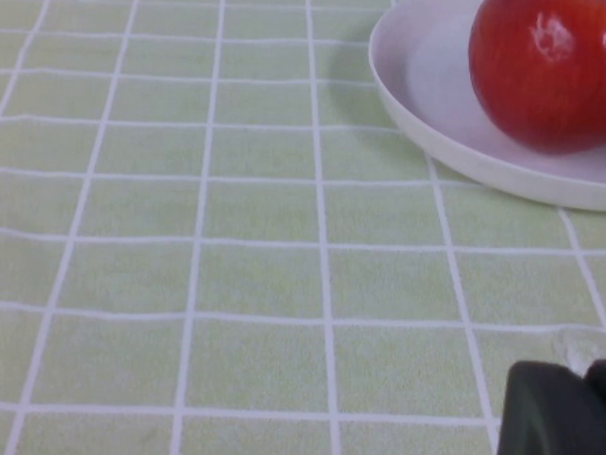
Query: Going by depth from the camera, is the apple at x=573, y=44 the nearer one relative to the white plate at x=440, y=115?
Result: yes
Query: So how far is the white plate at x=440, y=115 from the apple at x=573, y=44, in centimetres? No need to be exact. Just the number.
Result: 8
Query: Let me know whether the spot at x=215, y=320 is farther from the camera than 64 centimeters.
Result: no
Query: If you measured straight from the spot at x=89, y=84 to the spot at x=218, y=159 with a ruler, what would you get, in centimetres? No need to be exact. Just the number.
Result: 9
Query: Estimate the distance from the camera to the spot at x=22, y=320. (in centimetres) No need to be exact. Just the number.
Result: 28
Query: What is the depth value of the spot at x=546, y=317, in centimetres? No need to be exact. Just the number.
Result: 29
